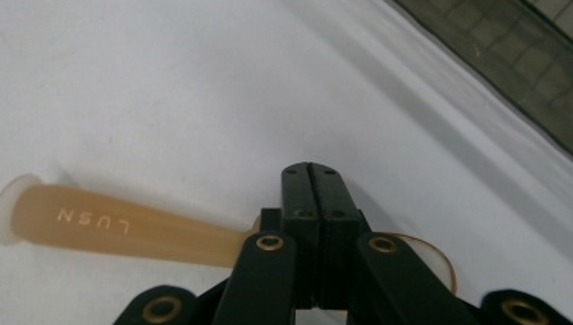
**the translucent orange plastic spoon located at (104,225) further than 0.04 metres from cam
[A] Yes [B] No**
A

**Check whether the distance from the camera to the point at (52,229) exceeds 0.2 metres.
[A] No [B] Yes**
A

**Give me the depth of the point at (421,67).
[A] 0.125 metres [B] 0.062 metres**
A

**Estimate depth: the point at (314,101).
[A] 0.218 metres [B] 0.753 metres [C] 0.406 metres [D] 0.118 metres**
D

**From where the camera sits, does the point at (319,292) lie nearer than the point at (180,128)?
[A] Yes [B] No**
A

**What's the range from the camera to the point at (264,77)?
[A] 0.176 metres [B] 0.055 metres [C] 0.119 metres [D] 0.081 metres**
C

